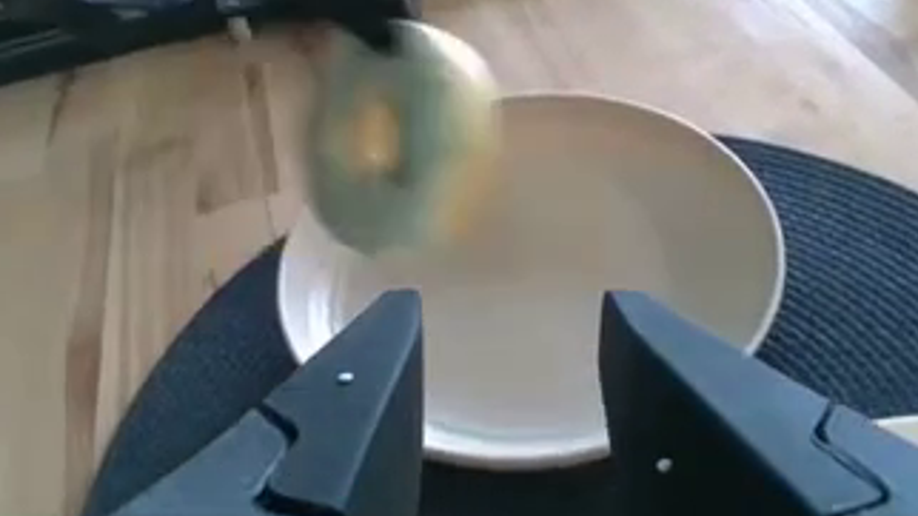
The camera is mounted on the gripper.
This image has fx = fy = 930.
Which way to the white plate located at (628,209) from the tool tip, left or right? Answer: My answer: right.
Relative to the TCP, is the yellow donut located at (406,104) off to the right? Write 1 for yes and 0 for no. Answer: 0
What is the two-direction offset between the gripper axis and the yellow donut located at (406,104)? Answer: You'd move 2.1 centimetres left and 3.1 centimetres down.
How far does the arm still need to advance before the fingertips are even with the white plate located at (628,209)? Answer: Approximately 28.0 centimetres.
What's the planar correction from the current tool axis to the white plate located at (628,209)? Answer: Shift 7.4 centimetres right and 10.4 centimetres down.
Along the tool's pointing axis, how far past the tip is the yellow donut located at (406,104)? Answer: 19.7 centimetres forward.
